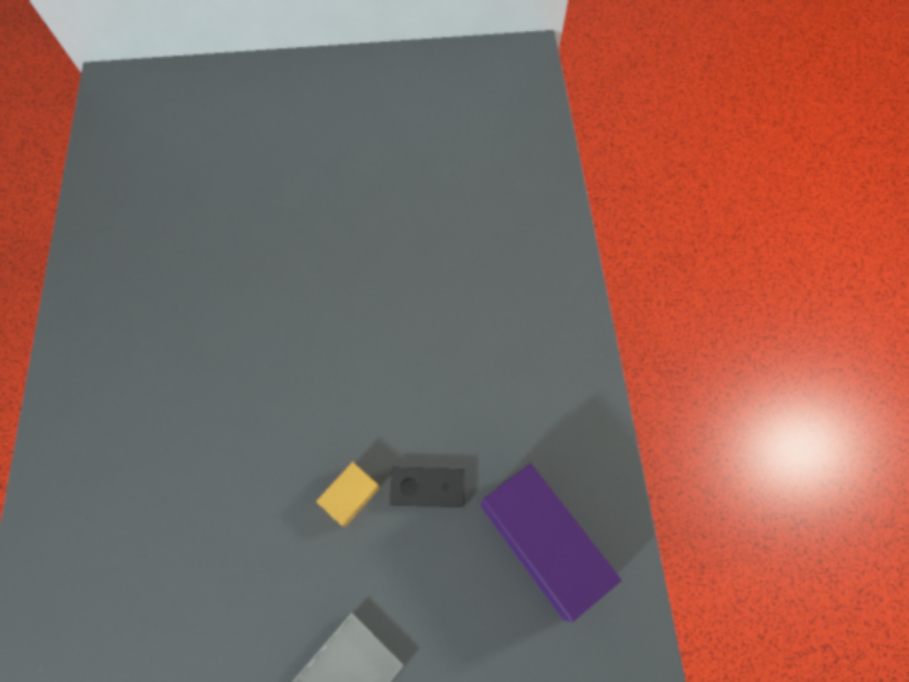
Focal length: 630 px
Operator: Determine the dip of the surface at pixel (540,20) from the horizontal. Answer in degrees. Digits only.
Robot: 90
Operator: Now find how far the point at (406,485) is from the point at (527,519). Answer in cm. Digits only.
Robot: 12.3
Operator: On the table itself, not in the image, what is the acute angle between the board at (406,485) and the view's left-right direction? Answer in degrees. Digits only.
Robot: 2
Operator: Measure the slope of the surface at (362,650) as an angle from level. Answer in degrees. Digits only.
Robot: 0
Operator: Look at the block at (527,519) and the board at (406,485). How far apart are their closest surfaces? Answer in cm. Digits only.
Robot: 1.6
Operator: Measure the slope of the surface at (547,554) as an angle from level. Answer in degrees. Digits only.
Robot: 0
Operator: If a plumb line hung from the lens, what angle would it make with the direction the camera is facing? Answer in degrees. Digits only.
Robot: 22
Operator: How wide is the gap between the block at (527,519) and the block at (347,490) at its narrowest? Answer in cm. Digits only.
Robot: 9.7
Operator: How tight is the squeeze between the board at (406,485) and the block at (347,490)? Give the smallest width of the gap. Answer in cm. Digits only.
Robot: 1.1
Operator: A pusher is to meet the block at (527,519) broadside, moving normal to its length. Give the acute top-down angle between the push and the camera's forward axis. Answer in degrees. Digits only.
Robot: 54
